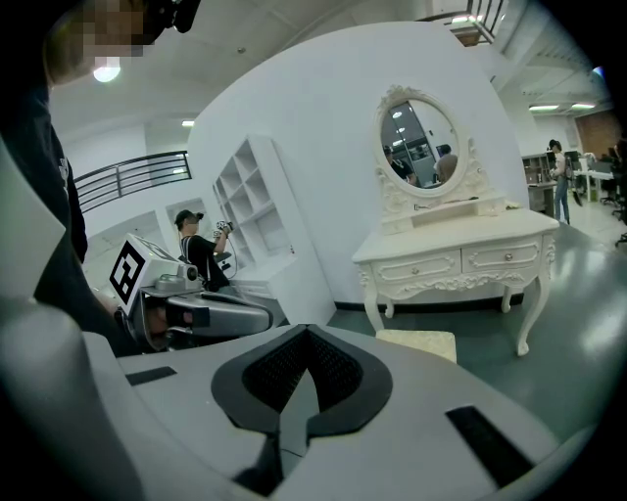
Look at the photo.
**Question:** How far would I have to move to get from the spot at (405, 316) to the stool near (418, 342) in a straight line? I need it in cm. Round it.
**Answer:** It's about 70 centimeters.

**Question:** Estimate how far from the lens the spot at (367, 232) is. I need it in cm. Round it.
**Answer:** 101 centimeters, roughly.

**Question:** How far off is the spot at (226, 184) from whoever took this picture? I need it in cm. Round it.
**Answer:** I'd estimate 137 centimeters.

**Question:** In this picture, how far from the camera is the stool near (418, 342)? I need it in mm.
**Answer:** It's about 454 millimeters away.

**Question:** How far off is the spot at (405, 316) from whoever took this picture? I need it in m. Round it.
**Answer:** About 1.04 meters.

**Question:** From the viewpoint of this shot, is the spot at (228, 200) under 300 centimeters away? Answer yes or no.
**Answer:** yes

